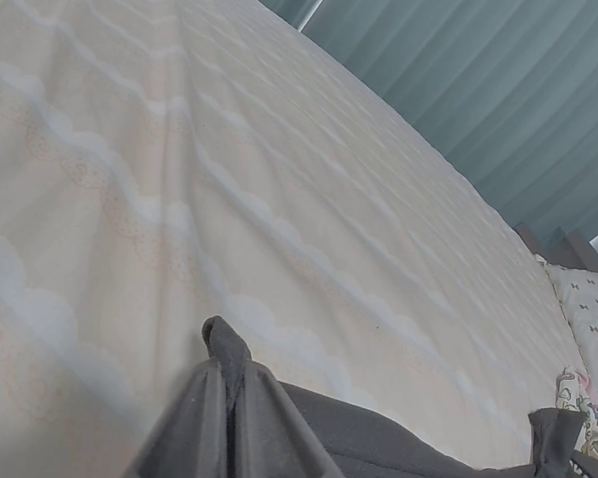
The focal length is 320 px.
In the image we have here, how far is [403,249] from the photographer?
1.062ft

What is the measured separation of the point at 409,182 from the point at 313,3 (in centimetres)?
105.5

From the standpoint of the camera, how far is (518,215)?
1.497 metres

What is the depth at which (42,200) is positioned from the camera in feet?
0.348

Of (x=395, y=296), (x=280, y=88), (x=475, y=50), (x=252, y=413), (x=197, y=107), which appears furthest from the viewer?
(x=475, y=50)

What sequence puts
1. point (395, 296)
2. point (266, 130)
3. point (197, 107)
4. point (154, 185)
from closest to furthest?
1. point (154, 185)
2. point (197, 107)
3. point (395, 296)
4. point (266, 130)

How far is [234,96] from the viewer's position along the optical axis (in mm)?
283

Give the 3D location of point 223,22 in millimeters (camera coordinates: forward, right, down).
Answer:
(451, -114, -366)

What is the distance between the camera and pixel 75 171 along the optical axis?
125 millimetres

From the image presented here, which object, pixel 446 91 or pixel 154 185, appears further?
pixel 446 91

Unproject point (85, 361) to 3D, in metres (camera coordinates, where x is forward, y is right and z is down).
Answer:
(0.090, -0.071, 0.045)

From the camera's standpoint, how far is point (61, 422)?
0.075 metres

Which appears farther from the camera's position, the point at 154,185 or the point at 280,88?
the point at 280,88

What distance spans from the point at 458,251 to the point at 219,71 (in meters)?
0.407

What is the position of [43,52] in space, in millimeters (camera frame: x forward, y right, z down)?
(148, -170, -127)

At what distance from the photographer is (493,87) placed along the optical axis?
1170mm

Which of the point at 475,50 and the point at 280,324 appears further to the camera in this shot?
the point at 475,50

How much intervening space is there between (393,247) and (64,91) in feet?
0.987

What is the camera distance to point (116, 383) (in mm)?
94

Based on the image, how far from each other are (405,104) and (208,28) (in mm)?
1121

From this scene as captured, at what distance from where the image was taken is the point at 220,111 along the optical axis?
9.80 inches

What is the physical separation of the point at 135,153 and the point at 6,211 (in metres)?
0.079

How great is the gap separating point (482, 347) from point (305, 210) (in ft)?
0.828
